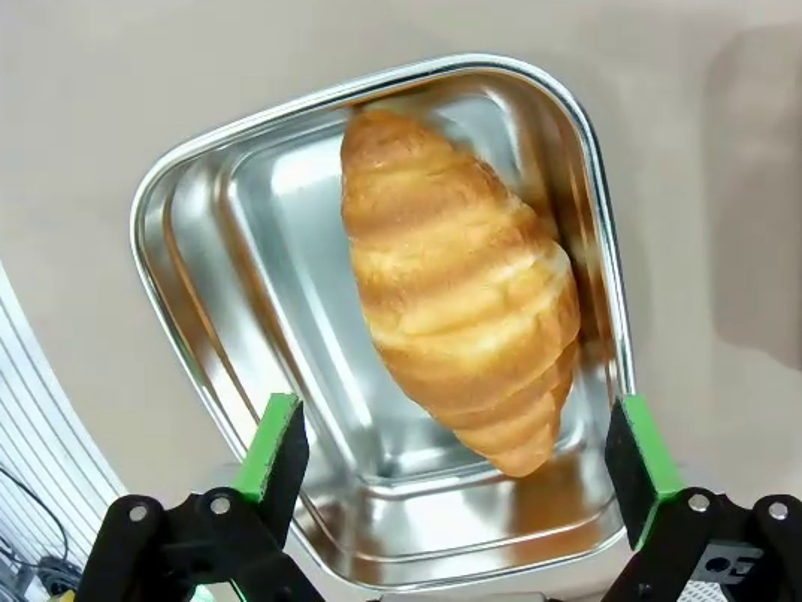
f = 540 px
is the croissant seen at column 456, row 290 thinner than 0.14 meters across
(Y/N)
Y
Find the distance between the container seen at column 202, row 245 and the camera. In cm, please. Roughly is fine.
16 centimeters
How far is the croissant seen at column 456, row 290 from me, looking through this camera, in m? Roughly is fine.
0.15 meters
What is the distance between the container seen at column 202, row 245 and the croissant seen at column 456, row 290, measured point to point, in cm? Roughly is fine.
8 centimeters
